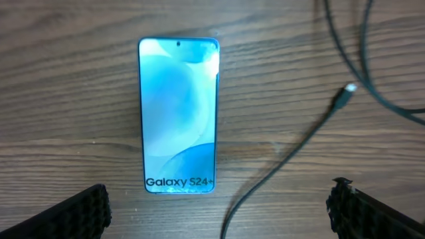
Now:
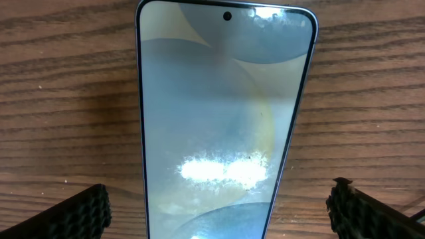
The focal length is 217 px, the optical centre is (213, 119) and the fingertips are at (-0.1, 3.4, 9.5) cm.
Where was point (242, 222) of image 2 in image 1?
[200, 158]
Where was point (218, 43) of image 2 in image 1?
[175, 56]
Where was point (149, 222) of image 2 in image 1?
[145, 166]
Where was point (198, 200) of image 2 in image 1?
[173, 147]
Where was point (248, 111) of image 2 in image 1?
[194, 89]
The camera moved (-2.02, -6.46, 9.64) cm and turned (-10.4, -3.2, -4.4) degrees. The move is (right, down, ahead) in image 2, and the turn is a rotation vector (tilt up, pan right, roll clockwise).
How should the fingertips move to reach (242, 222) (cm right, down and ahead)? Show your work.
Match in image 1: (200, 158)
Lens distortion: small
With the camera's turn undone = (200, 158) rotated by (10.4, 3.2, 4.4) degrees = (211, 118)
Disparity in y = 118 − 222 = -104 px
Pixels from centre = 118 − 119 = -1 px
Depth = (focal length × move down − pixels from centre × move ahead) ÷ disparity = (217 × (-6.46) − (-1) × 9.64) ÷ (-104) = (-1401.82 − (-9.64)) ÷ (-104) = -1392.18 ÷ (-104) = 13.4 cm
Right of the camera = (x − centre x) × depth ÷ focal length = (242 − 213) × 13.4 ÷ 217 = 1.8 cm
Down from the camera = (y − centre y) × depth ÷ focal length = (222 − 119) × 13.4 ÷ 217 = 6.4 cm
From the fingertips = (right, down, depth) − fingertips = (1.8, 6.4, 13.4) − (-0.1, 3.4, 9.5) = (1.9, 3.0, 3.9) cm
Would the fingertips close on that exact spot? no
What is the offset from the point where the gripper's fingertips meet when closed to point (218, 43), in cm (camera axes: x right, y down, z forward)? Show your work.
Match in image 1: (175, 56)
Lens distortion: small
With the camera's turn undone = (175, 56) rotated by (10.4, 3.2, 4.4) degrees = (192, 9)
Disparity in y = 9 − 43 = -34 px
Pixels from centre = 9 − 119 = -110 px
Depth = (focal length × move down − pixels from centre × move ahead) ÷ disparity = (217 × (-6.46) − (-110) × 9.64) ÷ (-34) = (-1401.82 − (-1060.4)) ÷ (-34) = -341.42 ÷ (-34) = 10.0 cm
Right of the camera = (x − centre x) × depth ÷ focal length = (218 − 213) × 10.0 ÷ 217 = 0.2 cm
Down from the camera = (y − centre y) × depth ÷ focal length = (43 − 119) × 10.0 ÷ 217 = -3.5 cm
From the fingertips = (right, down, depth) − fingertips = (0.2, -3.5, 10.0) − (-0.1, 3.4, 9.5) = (0.3, -6.9, 0.5) cm
Would the fingertips close on that exact spot? no
